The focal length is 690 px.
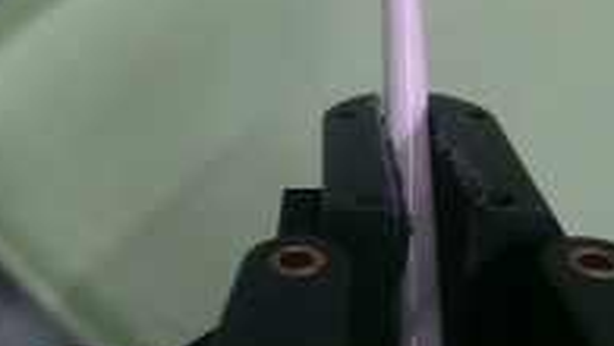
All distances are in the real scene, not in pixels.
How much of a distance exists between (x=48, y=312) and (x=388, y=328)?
91 millimetres

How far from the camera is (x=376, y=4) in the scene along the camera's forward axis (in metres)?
0.188

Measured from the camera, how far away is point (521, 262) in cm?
7.0

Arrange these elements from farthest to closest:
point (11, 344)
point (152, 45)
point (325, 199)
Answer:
1. point (152, 45)
2. point (11, 344)
3. point (325, 199)

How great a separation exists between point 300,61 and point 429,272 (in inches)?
4.13

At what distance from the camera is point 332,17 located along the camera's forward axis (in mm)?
184

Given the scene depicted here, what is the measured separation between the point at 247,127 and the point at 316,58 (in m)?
0.027

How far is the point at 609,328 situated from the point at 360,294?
26 millimetres

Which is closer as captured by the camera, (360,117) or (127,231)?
(360,117)

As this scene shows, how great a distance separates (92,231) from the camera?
15.4 cm

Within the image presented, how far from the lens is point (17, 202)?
0.154 meters

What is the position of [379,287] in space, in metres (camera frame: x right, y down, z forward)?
(0.008, 0.012, 0.073)

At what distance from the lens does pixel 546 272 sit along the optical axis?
0.065 metres

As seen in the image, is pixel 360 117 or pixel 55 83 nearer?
pixel 360 117

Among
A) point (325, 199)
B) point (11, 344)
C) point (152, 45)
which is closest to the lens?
point (325, 199)

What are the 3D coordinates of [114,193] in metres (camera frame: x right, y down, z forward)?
(-0.043, 0.004, 0.159)

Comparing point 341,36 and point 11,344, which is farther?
point 341,36

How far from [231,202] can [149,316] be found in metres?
0.031

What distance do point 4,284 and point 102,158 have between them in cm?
3.3

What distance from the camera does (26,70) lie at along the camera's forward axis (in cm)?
16.7

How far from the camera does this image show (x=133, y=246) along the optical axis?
15.4cm

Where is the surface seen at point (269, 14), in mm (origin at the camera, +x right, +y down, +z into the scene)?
(-10, -43, 182)

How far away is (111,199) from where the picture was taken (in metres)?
0.158
